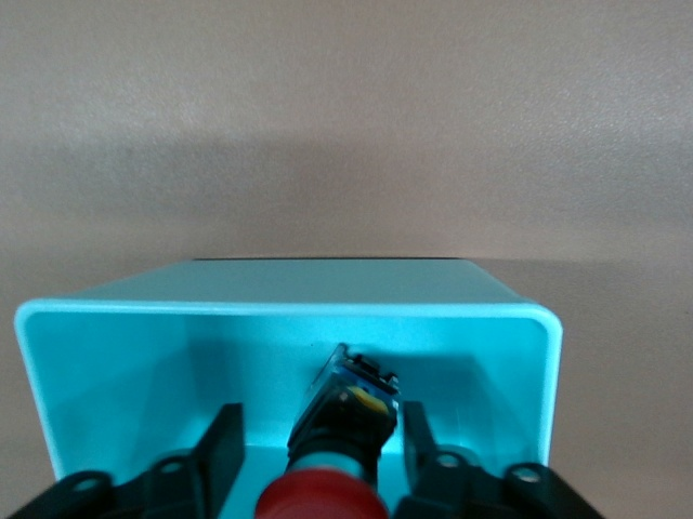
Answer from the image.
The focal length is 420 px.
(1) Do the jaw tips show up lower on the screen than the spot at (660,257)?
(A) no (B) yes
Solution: B
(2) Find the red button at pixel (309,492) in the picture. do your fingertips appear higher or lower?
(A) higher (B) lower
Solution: A
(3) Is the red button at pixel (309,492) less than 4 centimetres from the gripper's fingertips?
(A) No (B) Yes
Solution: A
